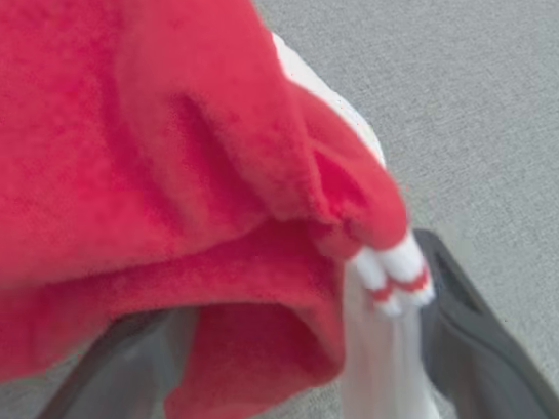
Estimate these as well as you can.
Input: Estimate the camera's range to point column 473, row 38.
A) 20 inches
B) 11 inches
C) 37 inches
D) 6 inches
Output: B) 11 inches
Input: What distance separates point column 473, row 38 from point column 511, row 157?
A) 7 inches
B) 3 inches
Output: B) 3 inches
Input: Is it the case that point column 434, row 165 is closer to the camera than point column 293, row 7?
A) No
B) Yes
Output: B) Yes
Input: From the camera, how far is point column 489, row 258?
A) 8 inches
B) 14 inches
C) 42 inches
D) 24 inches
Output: A) 8 inches
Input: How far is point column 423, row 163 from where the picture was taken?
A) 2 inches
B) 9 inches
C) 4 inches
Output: B) 9 inches
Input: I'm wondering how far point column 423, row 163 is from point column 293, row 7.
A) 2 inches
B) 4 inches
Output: B) 4 inches
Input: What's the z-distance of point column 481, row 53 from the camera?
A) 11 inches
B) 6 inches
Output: A) 11 inches
